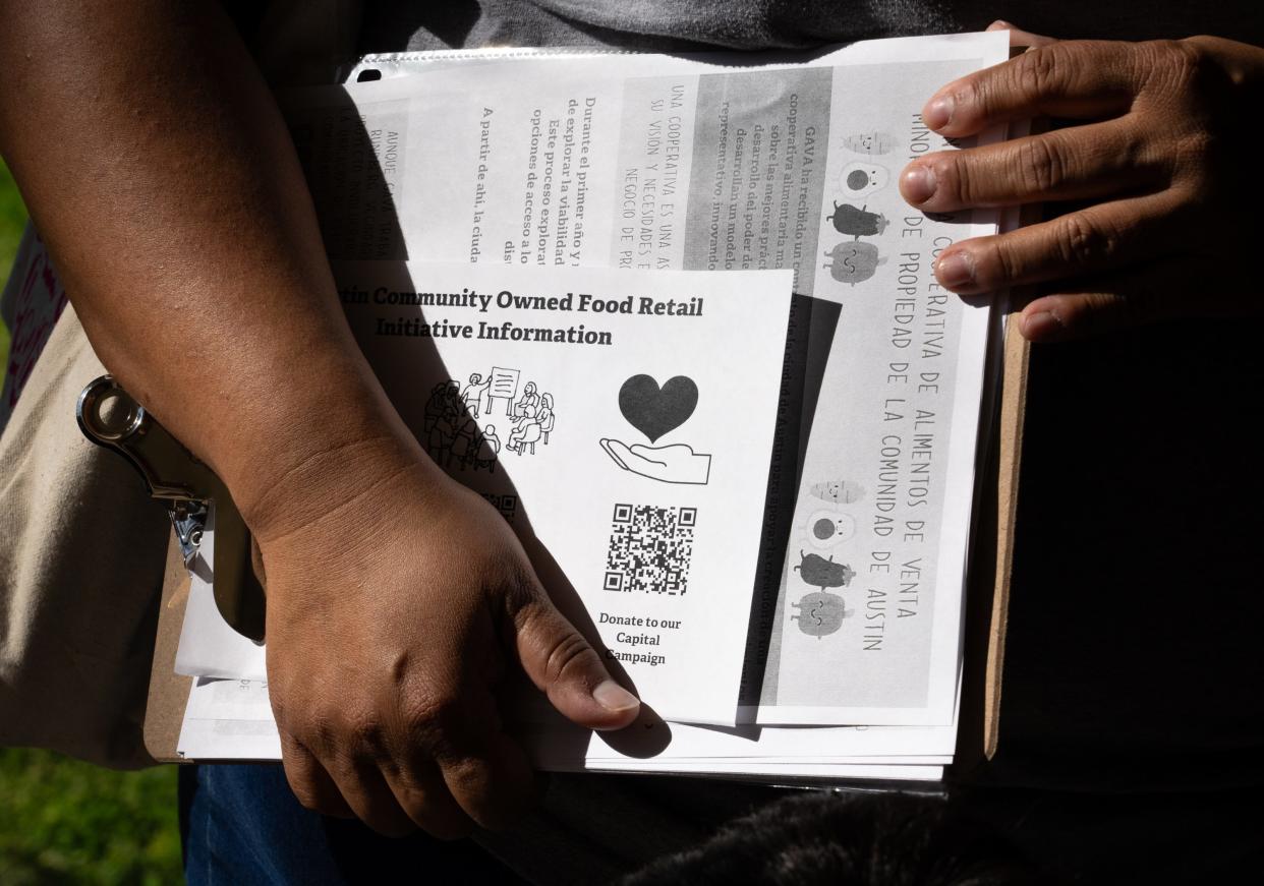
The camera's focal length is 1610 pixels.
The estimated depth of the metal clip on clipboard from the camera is 54.7 cm.
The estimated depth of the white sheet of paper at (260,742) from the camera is 52.5 cm.
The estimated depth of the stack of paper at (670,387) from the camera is 50.4 cm.
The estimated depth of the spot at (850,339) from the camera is 49.2 cm.
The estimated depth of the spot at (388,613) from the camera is 46.9 cm.
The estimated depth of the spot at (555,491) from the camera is 51.2 cm.
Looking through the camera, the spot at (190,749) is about 53.5 cm away.
